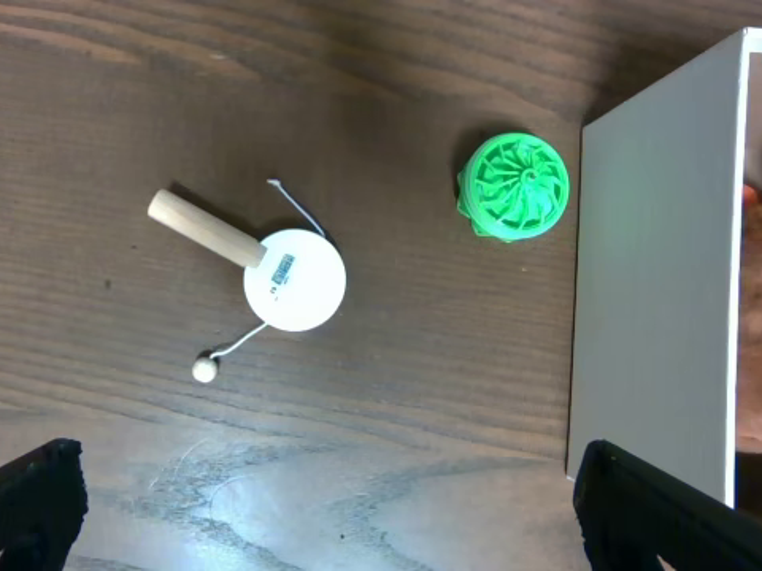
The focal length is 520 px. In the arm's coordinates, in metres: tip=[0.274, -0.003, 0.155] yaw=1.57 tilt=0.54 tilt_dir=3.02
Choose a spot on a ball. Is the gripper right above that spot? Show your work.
Ball: at (203, 367)
Spot straight below the gripper: (296, 377)
Offset right in the picture ~ -0.045 m
Offset up in the picture ~ 0.005 m
Picture right, in the arm's axes = (cos(yaw), sin(yaw)) = (cos(1.57), sin(1.57)) = (0.001, 1.000)
Picture up, in the arm's axes = (-sin(yaw), cos(yaw)) = (-1.000, 0.001)
Move = offset right * picture right + offset up * picture up = -0.045 * (0.001, 1.000) + 0.005 * (-1.000, 0.001) = (-0.005, -0.045) m
Target = tip + move = (0.274, -0.003) + (-0.005, -0.045) = (0.269, -0.048) m
Distance to move = sqrt((-0.005)**2 + (-0.045)**2) = 0.045 m
Lined up (within 0.02 m)? 0.045 >= 0.02, so no
